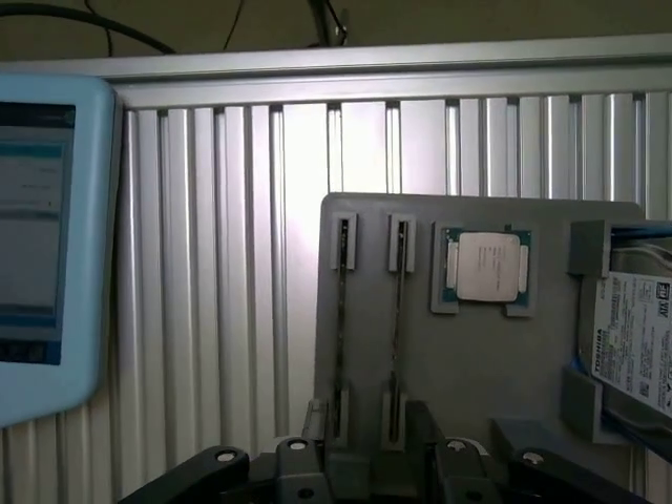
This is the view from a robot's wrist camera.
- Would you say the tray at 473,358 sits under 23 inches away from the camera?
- Yes.
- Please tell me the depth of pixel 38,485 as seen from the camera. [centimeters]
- 29.4 centimeters.
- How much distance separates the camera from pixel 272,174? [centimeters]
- 28.2 centimeters.
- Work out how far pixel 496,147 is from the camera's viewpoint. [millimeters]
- 272 millimeters.
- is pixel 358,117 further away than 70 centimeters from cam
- No.
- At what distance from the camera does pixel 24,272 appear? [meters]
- 0.259 meters.
